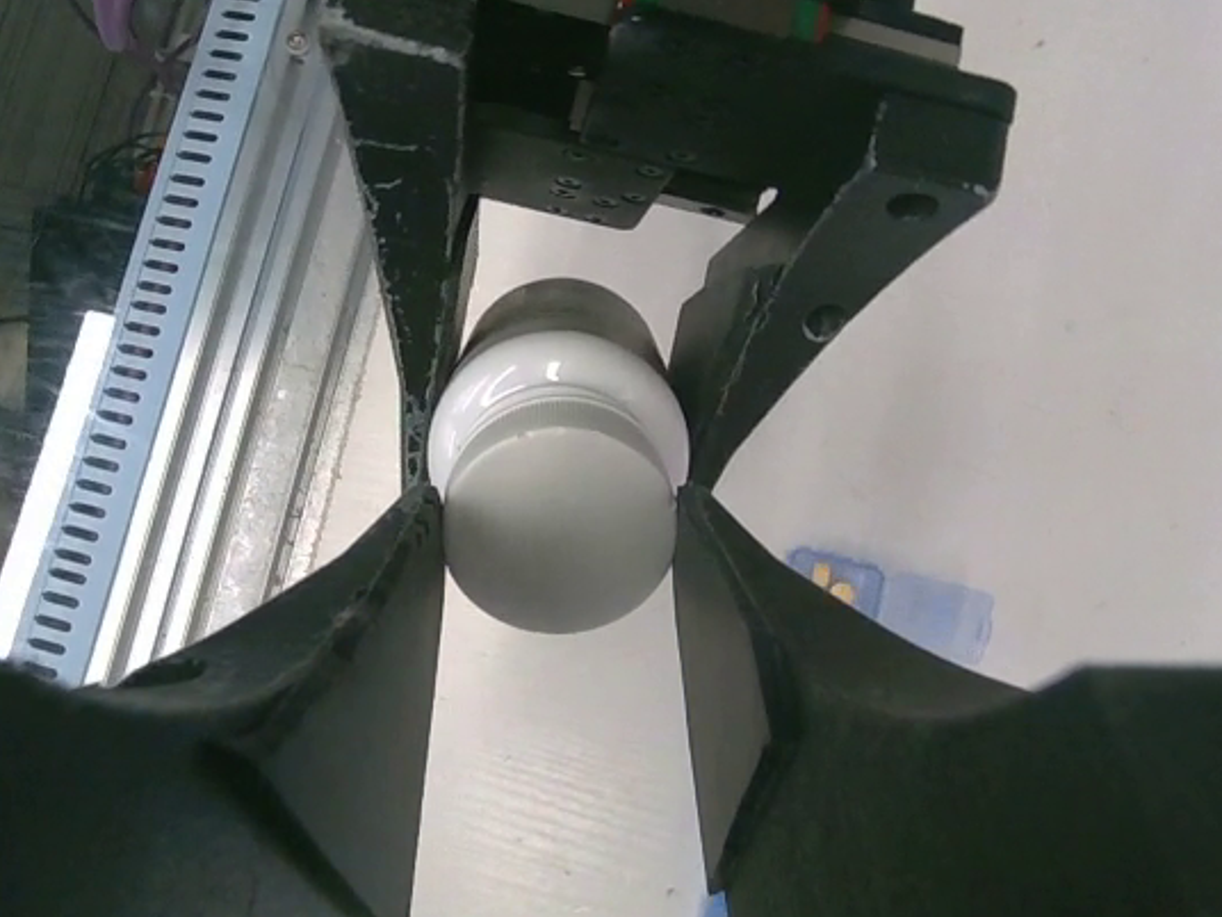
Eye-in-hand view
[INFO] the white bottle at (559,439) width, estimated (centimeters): 5
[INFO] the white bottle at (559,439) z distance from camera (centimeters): 14
